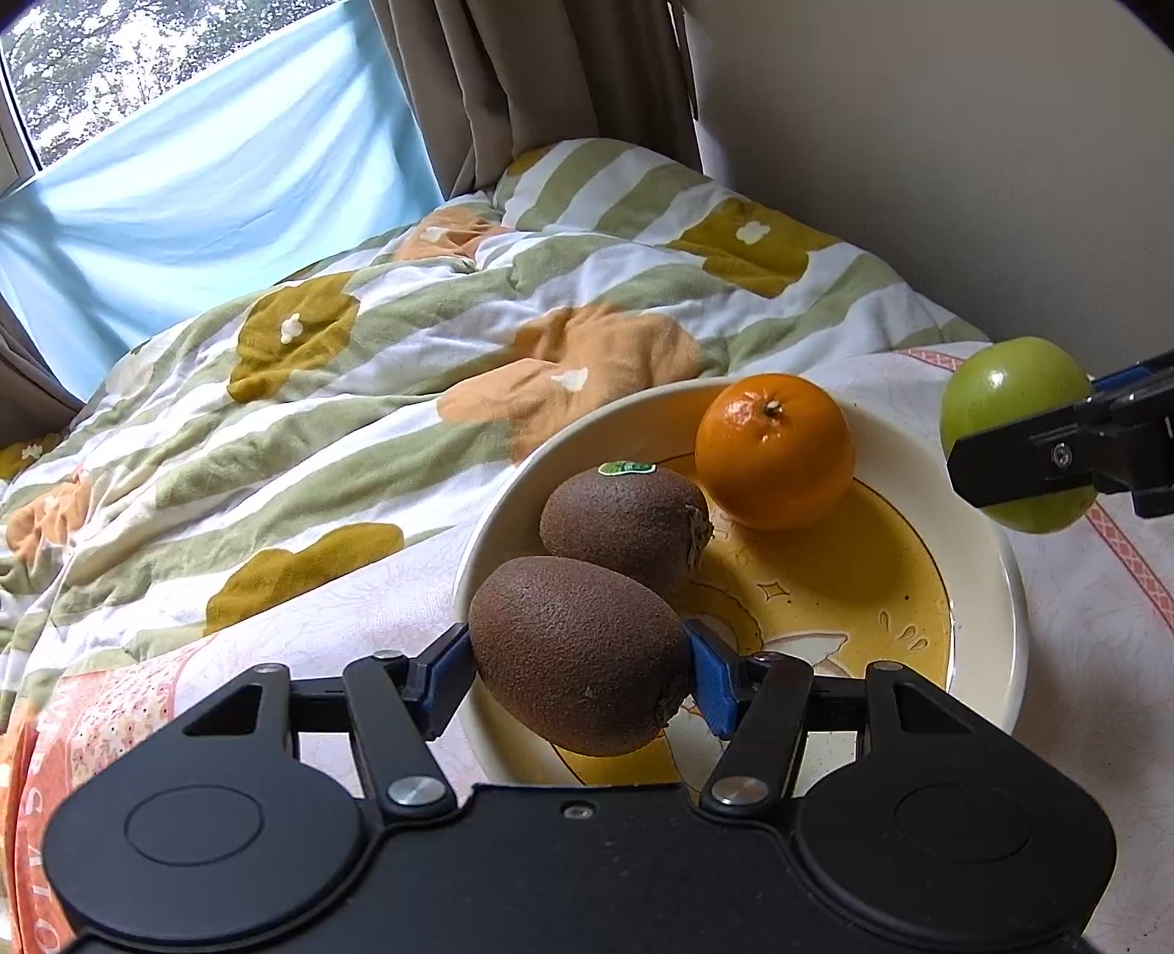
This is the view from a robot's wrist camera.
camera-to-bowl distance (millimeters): 177
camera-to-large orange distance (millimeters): 174
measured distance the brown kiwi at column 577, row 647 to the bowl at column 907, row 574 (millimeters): 136
